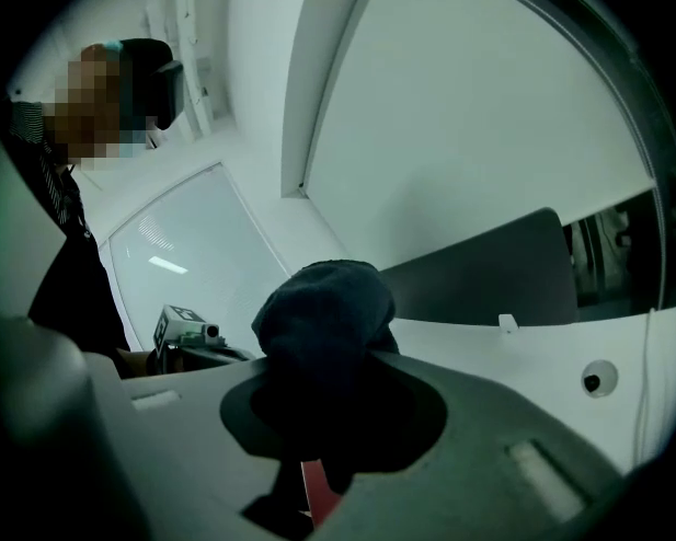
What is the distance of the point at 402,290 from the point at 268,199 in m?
1.244

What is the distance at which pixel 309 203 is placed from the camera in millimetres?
1308

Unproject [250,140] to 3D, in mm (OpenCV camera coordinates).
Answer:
(-799, -1176, 1158)

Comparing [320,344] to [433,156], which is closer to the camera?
[320,344]

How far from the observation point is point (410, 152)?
1.462ft

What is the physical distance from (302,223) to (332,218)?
0.926 feet

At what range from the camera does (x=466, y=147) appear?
1.000ft

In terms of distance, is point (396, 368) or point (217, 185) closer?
point (396, 368)

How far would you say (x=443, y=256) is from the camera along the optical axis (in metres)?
0.343

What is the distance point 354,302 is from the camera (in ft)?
0.311

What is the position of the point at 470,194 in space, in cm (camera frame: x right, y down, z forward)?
(38.0, -21.8, 37.0)

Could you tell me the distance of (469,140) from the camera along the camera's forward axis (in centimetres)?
28.7

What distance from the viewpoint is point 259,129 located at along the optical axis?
2.997 ft

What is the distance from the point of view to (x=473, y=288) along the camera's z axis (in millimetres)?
314

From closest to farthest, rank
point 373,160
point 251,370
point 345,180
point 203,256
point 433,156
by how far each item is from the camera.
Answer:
point 251,370 → point 433,156 → point 373,160 → point 345,180 → point 203,256

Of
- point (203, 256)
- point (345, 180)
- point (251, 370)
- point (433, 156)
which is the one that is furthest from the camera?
point (203, 256)

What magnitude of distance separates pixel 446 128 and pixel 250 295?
134.6cm

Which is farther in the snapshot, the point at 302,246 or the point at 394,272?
the point at 302,246

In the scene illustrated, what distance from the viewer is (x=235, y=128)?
4.149 feet

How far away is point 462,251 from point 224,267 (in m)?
1.374

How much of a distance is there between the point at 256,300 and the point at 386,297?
1192 millimetres

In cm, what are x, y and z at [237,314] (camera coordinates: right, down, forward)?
(-72.2, 32.0, 105.8)

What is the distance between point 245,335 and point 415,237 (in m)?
1.217
